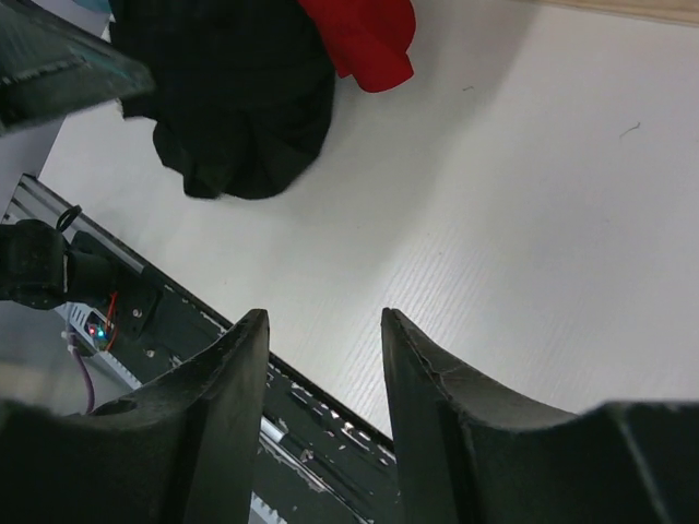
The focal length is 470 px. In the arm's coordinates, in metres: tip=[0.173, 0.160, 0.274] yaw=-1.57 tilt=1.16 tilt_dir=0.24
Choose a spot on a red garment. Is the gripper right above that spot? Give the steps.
Red garment: at (364, 26)
Going straight down, the gripper lands at: (489, 345)
Offset right in the picture ≈ -0.040 m
Offset up in the picture ≈ 0.208 m
Picture right, in the arm's axes = (cos(yaw), sin(yaw)) = (cos(-1.57), sin(-1.57)) = (0.001, -1.000)
Picture up, in the arm's axes = (-sin(yaw), cos(yaw)) = (1.000, 0.001)
Move = offset right × picture right + offset up × picture up = -0.040 × (0.001, -1.000) + 0.208 × (1.000, 0.001) = (0.208, 0.040) m
New position = tip + move = (0.173, 0.160) + (0.208, 0.040) = (0.381, 0.200) m
Length of the move = √(0.208² + 0.040²) = 0.212 m
Lined up (within 0.02 m)? 0.212 ≥ 0.02, so no
